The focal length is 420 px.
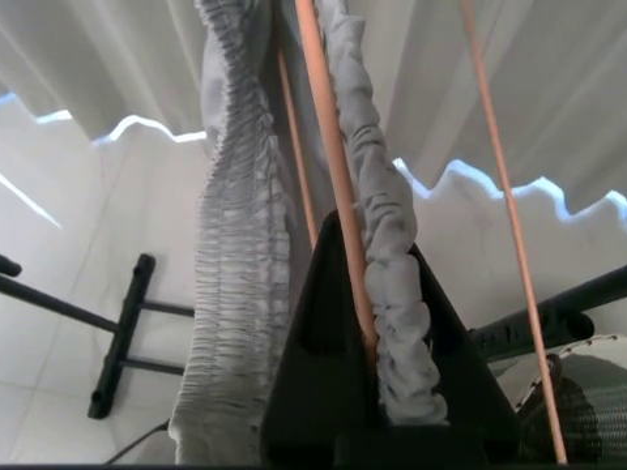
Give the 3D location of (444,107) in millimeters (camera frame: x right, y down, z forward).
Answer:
(296, -288, 943)

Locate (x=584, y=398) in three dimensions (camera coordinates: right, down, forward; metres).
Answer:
(0.580, 0.351, 0.877)

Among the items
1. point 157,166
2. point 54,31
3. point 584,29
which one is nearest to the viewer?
point 584,29

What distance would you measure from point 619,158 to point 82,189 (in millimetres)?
1412

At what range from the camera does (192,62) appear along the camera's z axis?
3.189 ft

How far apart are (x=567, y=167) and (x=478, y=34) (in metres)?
0.533

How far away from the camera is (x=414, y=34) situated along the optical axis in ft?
2.508

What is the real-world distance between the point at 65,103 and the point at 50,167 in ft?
0.677

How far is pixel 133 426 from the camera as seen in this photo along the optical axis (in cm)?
98.6

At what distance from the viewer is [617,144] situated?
965mm

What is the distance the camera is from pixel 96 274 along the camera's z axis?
1115 mm

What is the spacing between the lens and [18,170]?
1.218 metres

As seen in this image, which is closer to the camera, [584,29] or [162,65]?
[584,29]

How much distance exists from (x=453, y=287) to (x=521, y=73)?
0.549 meters

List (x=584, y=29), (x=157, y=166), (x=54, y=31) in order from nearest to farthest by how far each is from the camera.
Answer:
1. (x=584, y=29)
2. (x=54, y=31)
3. (x=157, y=166)

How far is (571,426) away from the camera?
0.908 metres

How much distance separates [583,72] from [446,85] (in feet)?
0.865

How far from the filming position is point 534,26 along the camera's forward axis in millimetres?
745

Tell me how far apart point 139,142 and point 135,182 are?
0.422 ft

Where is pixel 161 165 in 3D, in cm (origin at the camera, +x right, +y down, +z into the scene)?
(-43.8, -20.2, 122.9)

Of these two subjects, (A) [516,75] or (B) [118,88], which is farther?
(B) [118,88]

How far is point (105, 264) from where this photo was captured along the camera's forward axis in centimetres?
112.6

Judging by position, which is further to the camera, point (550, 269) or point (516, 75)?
point (550, 269)
